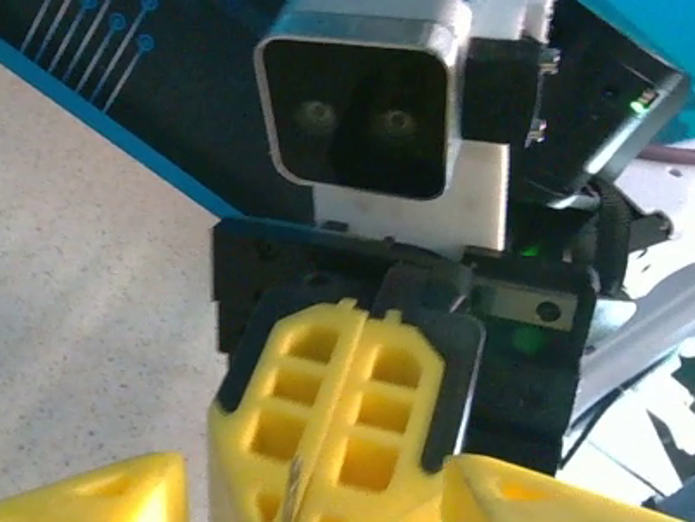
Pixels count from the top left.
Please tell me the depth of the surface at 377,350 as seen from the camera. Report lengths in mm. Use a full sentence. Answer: The surface at 377,350 is at a depth of 148 millimetres.
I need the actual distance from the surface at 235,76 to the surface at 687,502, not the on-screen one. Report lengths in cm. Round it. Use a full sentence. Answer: The estimated distance from the surface at 687,502 to the surface at 235,76 is 63 centimetres.
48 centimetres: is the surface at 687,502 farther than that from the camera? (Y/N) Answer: Y
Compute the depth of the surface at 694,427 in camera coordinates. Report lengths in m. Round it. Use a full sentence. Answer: The surface at 694,427 lies at roughly 1.28 metres from the camera.
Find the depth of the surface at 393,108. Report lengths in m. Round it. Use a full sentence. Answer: Along the camera's viewing axis, the surface at 393,108 is 0.15 metres out.
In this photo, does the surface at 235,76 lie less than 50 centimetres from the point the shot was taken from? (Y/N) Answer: N
